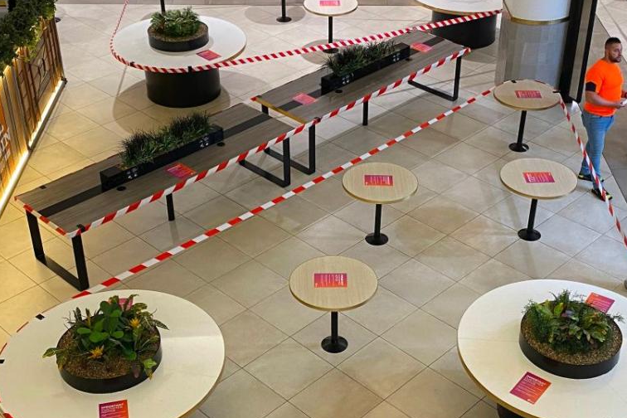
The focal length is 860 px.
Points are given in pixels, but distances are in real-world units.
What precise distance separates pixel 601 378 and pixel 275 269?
3467 millimetres

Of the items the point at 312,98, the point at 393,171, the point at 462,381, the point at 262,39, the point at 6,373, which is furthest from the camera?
the point at 262,39

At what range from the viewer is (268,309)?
7930 millimetres

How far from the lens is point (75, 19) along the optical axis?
1397 centimetres

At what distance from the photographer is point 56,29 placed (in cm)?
1273

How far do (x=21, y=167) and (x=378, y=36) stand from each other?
5748 mm

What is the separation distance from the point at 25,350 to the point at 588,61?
31.7 feet

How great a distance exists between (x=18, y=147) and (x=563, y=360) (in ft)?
22.1

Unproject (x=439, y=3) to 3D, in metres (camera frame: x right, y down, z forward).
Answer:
(1.79, -2.93, 12.29)

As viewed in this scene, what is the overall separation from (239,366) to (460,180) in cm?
375

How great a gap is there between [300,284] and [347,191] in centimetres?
152

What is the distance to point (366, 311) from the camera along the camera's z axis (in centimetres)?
790

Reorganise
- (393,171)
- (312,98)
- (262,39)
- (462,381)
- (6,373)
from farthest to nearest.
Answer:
(262,39) → (312,98) → (393,171) → (462,381) → (6,373)

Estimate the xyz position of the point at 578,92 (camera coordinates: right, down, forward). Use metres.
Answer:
(3.54, -1.56, 11.43)

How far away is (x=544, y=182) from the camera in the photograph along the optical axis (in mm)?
8304

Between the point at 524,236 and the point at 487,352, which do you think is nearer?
the point at 487,352

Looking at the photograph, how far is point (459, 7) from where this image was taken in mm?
12182

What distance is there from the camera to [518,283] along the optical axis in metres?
6.80

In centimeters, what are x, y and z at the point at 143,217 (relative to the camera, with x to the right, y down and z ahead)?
(-180, 9, 920)

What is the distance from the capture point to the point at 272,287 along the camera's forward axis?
819 cm

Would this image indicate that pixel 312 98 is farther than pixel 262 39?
No

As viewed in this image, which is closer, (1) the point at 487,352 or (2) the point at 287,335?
(1) the point at 487,352

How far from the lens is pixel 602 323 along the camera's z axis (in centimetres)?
602
